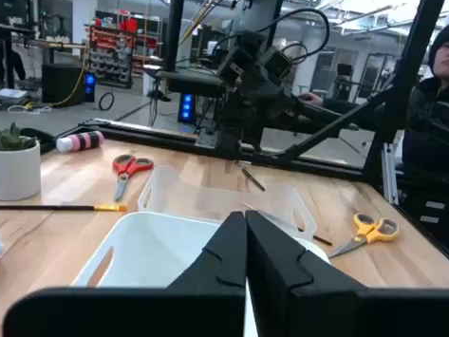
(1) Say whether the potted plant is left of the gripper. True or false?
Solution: True
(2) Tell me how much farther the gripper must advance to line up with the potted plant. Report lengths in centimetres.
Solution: 29.4 cm
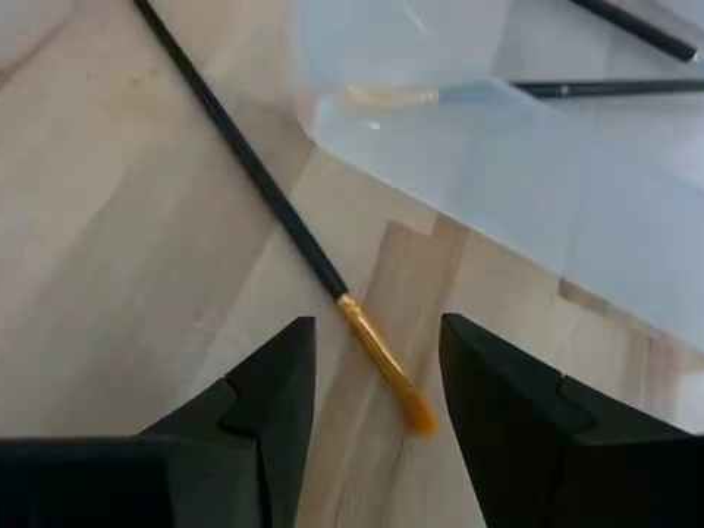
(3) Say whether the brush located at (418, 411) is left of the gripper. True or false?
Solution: False
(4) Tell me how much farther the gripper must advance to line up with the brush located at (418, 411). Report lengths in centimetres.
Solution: 1.2 cm
